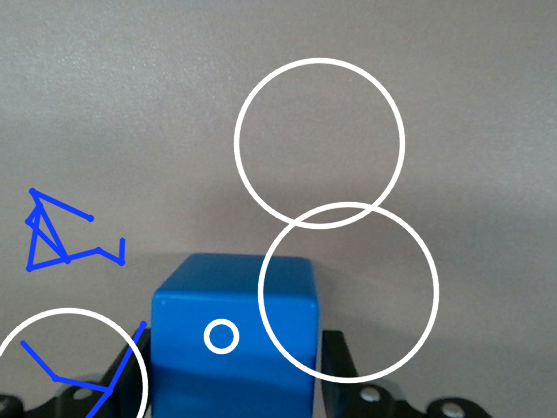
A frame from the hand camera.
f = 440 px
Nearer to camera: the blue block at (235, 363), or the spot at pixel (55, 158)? blue block at (235, 363)
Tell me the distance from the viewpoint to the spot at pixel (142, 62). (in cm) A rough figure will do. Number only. 17
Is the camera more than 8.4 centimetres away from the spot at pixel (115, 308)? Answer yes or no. Yes.
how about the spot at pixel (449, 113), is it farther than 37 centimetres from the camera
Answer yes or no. No.
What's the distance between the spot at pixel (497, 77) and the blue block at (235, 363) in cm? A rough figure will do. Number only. 14
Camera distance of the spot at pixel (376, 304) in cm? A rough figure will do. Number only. 18
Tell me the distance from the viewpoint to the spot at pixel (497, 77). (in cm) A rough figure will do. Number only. 16
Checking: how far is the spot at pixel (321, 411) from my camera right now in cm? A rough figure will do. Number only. 18
